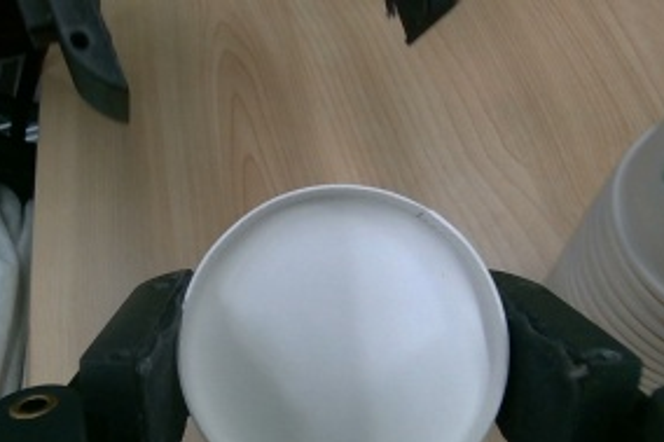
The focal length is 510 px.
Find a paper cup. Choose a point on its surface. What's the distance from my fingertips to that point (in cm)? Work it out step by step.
Where the fingertips would meet: at (333, 309), depth ≈ 11.2 cm
Paper cup: at (344, 347), depth ≈ 7.4 cm
Ahead = object depth - fingertip depth = 7.4 - 11.2 = -3.8 cm
Right of the fingertips ≈ -0.1 cm
Down from the fingertips ≈ 0.3 cm
Total distance = √(ahead² + right² + down²) = √((-3.8)² + (-0.1)² + 0.3²) = 3.8 cm
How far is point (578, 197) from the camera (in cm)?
23.5
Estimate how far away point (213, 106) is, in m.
0.299
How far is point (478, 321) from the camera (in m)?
0.074
